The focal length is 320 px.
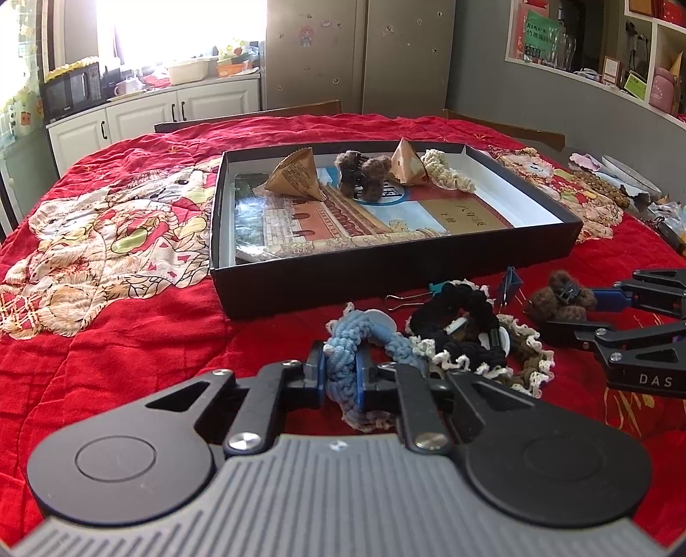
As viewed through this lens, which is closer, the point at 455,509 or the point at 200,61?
the point at 455,509

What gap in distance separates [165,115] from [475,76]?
1.631m

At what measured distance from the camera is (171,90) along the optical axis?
134.0cm

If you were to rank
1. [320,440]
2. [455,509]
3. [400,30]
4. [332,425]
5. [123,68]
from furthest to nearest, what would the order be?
[123,68] → [400,30] → [332,425] → [320,440] → [455,509]

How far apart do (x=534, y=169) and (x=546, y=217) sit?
0.809 feet

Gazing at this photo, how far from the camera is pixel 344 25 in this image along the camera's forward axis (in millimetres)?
1092

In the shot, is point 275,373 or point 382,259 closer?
point 275,373

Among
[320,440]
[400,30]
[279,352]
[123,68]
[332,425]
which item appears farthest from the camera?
[123,68]

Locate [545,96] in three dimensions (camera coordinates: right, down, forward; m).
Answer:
(0.808, -0.688, 0.914)

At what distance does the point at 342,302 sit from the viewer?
0.205 m

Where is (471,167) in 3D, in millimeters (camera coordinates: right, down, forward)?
(179, -141, 388)

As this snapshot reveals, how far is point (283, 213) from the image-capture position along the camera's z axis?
28.3cm

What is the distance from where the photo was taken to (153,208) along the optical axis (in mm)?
301

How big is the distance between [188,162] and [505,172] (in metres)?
0.429

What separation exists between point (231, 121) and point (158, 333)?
0.506 metres

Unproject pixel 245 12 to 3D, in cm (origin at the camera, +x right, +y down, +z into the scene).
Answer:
(-60.2, -165.9, 146.2)

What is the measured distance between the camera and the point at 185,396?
3.12 inches

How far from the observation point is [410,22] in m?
1.130

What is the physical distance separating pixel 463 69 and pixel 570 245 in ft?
4.968

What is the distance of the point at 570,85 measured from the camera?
78.4 cm

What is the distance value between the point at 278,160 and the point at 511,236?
0.259 meters

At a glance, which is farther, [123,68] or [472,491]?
[123,68]

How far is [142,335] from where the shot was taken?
0.567 feet
